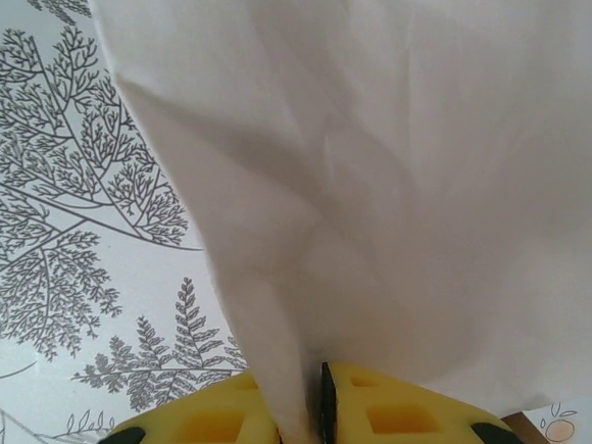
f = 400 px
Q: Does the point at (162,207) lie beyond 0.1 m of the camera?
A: Yes
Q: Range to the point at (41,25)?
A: 0.12 m
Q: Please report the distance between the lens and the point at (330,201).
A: 0.13 m
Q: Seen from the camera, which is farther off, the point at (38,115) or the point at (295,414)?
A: The point at (38,115)
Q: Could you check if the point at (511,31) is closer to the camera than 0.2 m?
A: Yes
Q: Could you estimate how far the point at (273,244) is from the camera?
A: 0.13 m
